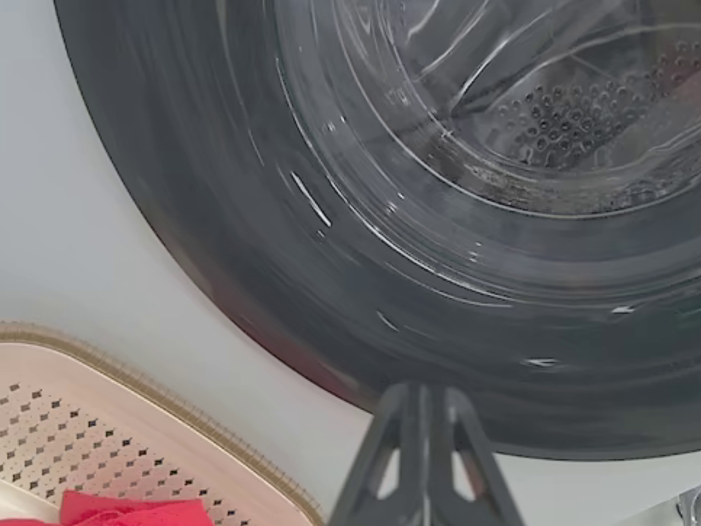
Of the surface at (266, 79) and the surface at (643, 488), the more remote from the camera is the surface at (643, 488).
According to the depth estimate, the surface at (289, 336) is 402 mm from the camera.
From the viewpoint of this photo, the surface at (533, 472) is 455 mm away.
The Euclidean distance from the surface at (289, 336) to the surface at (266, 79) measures 139 mm.
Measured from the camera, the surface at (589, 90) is 361 mm away.
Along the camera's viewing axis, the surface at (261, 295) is 396 mm out.
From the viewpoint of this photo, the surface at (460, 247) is 401 mm away.
